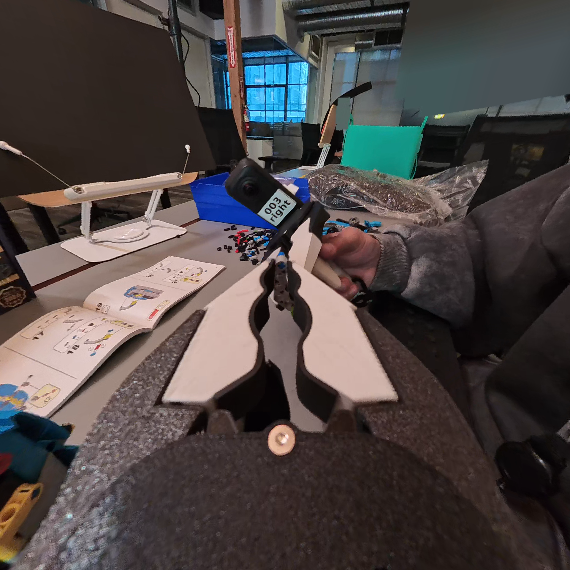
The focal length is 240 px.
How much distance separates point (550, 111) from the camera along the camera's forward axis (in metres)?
4.192

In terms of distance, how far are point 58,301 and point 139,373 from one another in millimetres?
416

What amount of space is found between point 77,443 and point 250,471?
0.248 metres

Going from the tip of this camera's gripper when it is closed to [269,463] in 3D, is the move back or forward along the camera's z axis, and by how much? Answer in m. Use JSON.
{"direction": "back", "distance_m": 0.105}

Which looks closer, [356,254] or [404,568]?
[404,568]

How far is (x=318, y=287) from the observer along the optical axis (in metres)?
0.107

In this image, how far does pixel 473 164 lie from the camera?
856mm

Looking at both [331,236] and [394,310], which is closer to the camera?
[331,236]

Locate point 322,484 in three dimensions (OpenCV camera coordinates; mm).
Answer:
(7, 38, 45)

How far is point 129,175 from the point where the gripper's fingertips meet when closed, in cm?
46.4

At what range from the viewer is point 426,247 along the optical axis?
320mm

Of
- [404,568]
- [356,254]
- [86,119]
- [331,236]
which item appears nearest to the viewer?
[404,568]

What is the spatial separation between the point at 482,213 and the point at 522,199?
0.041 meters

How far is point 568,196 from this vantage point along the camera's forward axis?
230mm

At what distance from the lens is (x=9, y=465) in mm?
100

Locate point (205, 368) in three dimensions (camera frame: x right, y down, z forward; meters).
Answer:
(-0.024, 0.025, 0.071)

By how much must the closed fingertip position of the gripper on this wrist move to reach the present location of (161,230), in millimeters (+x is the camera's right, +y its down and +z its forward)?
(-313, -123, 454)

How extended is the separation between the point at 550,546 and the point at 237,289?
255 mm

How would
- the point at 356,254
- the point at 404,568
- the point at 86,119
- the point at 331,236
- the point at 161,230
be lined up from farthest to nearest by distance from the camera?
the point at 161,230 > the point at 86,119 > the point at 356,254 > the point at 331,236 > the point at 404,568

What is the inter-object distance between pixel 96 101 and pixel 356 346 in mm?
596

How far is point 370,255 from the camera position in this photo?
30.9cm

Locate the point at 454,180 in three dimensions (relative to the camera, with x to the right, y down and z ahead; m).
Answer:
(0.635, -0.390, 0.897)

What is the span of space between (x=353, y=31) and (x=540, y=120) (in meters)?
6.118

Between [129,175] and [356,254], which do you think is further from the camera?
[129,175]

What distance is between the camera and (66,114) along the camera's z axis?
0.387 meters

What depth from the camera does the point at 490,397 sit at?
0.252 meters

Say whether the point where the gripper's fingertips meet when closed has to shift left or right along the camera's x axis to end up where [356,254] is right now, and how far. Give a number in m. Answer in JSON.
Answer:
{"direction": "right", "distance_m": 0.090}
